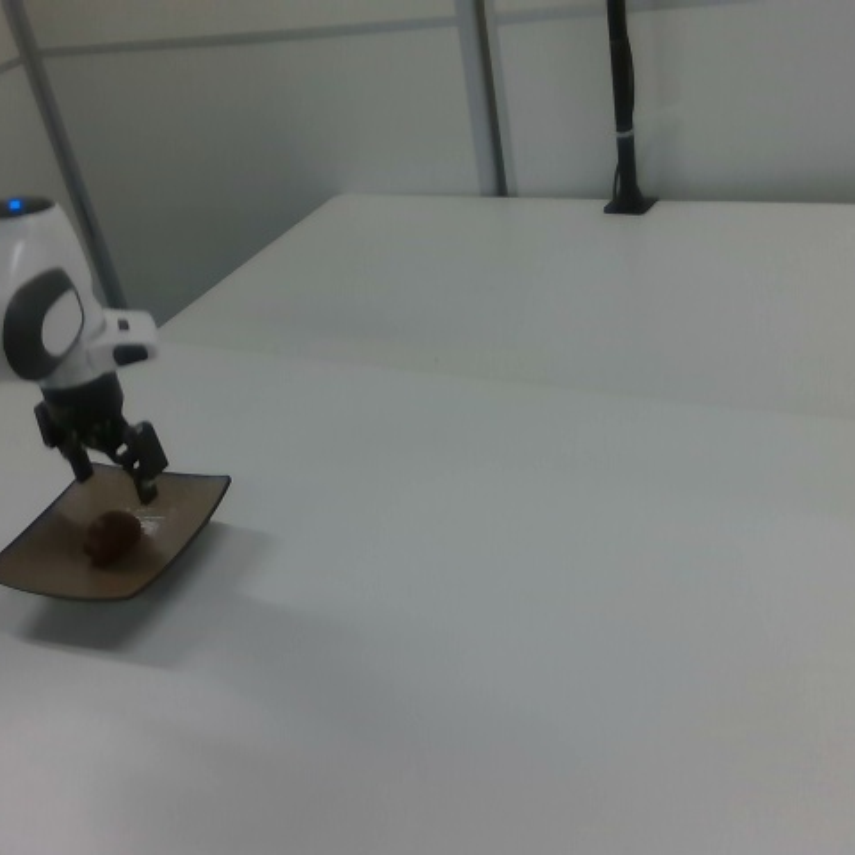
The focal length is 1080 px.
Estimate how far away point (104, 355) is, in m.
1.052
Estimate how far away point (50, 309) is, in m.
0.936
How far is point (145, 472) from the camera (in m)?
1.122
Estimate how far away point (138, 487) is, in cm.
114.9
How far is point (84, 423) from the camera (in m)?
1.089
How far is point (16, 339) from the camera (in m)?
0.916
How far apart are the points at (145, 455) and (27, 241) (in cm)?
25.8
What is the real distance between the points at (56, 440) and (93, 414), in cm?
11.8
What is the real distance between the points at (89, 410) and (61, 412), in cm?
2.9
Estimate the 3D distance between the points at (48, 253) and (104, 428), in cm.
21.2
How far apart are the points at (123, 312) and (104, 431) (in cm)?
12.5
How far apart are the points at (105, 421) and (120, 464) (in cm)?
5.3
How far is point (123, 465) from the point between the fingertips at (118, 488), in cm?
7.0
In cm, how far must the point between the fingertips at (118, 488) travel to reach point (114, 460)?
7.6
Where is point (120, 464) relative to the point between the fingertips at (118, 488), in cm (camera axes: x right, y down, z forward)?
2.0, -3.0, -6.7
